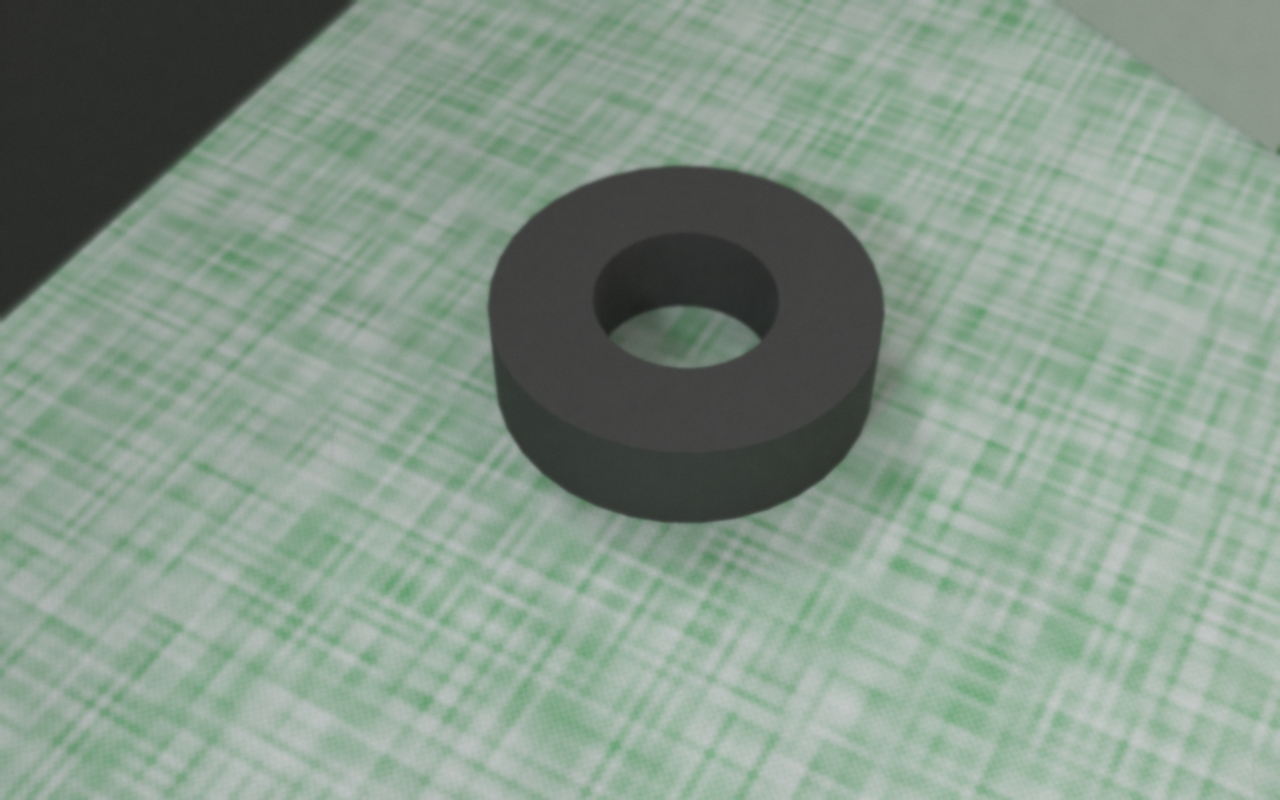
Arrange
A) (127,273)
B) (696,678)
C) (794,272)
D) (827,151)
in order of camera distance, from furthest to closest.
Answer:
(827,151), (127,273), (794,272), (696,678)

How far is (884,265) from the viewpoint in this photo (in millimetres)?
315

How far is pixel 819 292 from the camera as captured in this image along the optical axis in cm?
28.4

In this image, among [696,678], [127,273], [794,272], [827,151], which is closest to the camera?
[696,678]

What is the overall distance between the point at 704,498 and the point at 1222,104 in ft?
0.49

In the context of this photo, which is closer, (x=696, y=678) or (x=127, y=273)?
(x=696, y=678)

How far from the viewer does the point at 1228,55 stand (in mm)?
333

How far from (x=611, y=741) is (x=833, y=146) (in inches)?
5.60

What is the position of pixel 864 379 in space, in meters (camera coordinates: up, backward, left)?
(0.003, -0.274, -0.037)

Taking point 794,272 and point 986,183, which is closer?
point 794,272

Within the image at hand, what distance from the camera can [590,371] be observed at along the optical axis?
0.895 feet

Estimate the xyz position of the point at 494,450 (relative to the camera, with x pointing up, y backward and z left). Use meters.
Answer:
(-0.009, -0.286, 0.025)

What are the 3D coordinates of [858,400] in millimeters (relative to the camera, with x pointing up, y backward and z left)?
(0, -276, -36)

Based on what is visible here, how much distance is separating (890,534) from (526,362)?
67mm

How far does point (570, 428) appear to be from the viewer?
26.6 cm

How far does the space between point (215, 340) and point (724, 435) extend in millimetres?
101

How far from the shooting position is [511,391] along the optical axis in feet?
0.91

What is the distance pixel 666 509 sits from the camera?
273 mm

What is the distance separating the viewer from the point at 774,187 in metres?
0.30

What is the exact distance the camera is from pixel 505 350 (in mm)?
276

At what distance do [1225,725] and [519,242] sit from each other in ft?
0.46

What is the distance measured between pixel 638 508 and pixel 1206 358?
0.357 feet
